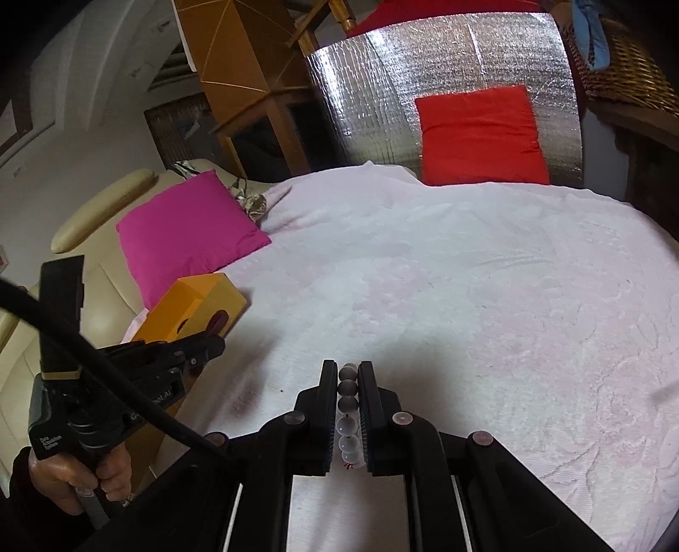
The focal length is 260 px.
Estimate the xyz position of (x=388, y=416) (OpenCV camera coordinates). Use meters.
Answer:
(0.015, 0.040, 0.082)

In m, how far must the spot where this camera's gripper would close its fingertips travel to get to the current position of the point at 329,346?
0.153

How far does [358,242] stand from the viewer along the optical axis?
44.8 cm

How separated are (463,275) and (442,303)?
0.174ft

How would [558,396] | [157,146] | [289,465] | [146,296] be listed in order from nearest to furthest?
[289,465], [558,396], [146,296], [157,146]

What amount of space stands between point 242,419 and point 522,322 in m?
0.299

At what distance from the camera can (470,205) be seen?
0.439 m

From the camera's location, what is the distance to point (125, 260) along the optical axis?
57.8 cm

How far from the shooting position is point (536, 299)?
0.223 metres

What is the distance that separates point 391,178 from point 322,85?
2.152ft

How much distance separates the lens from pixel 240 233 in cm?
62.2

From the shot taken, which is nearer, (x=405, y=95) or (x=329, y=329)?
(x=329, y=329)

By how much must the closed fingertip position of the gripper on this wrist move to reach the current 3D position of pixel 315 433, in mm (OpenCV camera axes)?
(-10, 6, -54)

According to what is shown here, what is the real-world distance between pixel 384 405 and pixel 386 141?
106.6cm

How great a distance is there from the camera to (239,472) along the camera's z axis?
0.204 feet

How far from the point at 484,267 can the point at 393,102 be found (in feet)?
2.790

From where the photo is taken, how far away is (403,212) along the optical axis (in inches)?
19.74

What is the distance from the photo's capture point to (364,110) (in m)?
0.838

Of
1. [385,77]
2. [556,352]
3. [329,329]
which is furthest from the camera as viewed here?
[385,77]

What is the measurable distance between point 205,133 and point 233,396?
4.858 metres

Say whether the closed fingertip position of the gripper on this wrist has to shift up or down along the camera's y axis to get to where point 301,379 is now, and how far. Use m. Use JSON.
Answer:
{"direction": "down", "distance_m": 0.046}

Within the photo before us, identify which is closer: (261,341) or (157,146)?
(261,341)

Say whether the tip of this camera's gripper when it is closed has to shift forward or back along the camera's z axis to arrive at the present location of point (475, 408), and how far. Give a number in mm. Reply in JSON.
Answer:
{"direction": "forward", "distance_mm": 42}

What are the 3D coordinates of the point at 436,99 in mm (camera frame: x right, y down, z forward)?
(316, -679, 651)

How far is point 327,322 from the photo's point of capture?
312mm

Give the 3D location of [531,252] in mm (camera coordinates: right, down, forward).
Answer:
(251, -62, 279)
